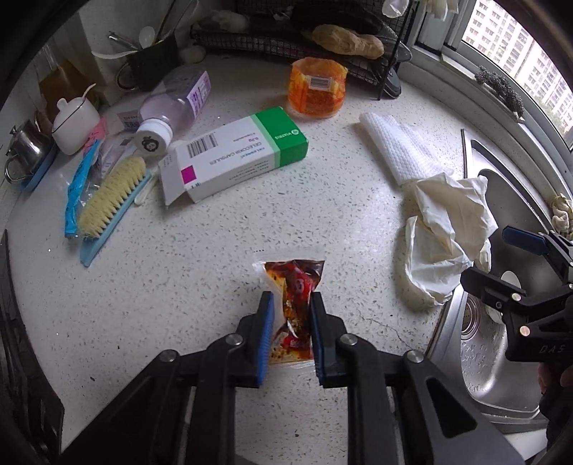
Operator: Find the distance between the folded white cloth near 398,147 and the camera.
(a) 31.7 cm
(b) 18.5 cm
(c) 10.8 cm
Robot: (b) 18.5 cm
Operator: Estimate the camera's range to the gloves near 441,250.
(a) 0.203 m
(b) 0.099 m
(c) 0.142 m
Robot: (c) 0.142 m
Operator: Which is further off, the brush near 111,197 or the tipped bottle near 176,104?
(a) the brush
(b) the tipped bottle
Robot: (b) the tipped bottle
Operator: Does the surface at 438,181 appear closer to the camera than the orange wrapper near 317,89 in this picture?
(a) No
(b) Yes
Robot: (b) Yes
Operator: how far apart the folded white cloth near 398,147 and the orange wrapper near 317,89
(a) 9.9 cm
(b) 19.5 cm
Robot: (a) 9.9 cm
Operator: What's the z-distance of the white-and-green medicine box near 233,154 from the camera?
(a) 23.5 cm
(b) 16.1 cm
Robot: (b) 16.1 cm
